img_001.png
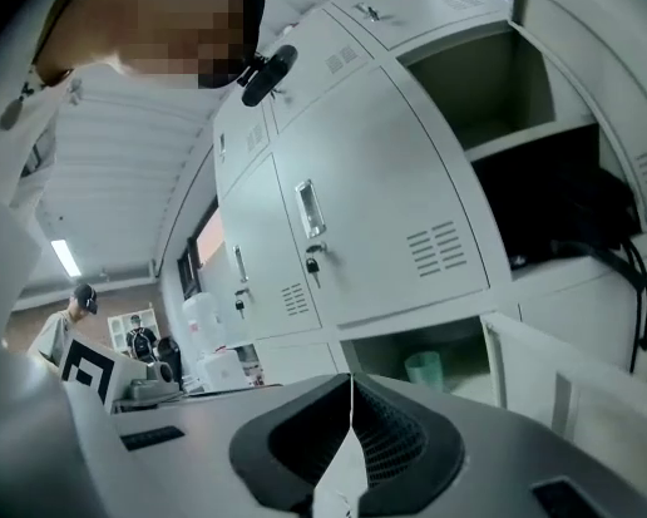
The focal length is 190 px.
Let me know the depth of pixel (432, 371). 30.3 centimeters.
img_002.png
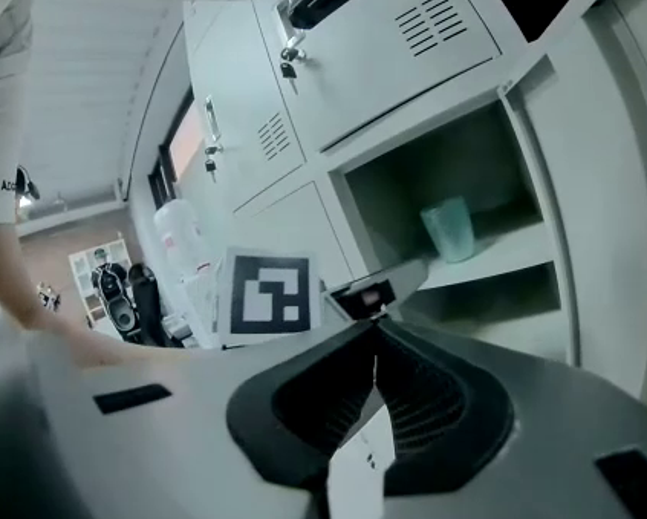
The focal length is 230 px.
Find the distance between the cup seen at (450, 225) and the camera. 31.7 centimeters.
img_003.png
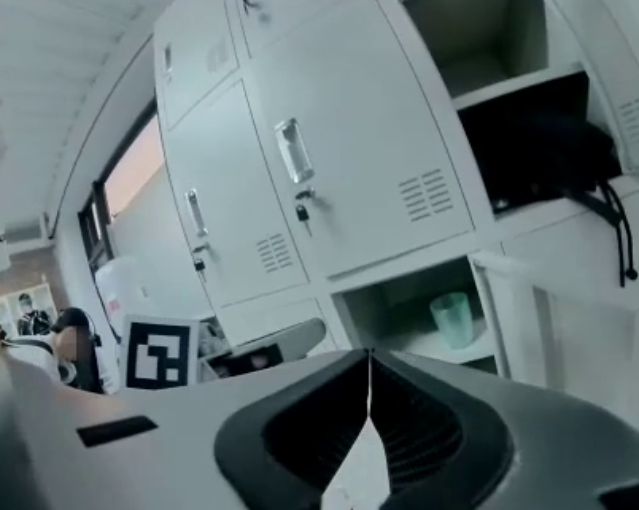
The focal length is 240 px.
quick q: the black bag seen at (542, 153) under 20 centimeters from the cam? No.
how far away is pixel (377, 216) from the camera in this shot 35.4 centimeters.
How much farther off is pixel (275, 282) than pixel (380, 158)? 14.0 centimeters.
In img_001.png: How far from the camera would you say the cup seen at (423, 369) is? 31.1 centimeters.
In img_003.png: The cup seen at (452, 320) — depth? 43.5 centimeters.
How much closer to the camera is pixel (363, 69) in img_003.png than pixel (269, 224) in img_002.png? 13.5 centimeters.
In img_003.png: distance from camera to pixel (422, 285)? 73.1 centimeters.
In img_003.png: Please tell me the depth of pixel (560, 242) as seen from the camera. 24.1 centimeters.
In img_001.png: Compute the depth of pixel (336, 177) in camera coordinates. 32.0 centimeters.
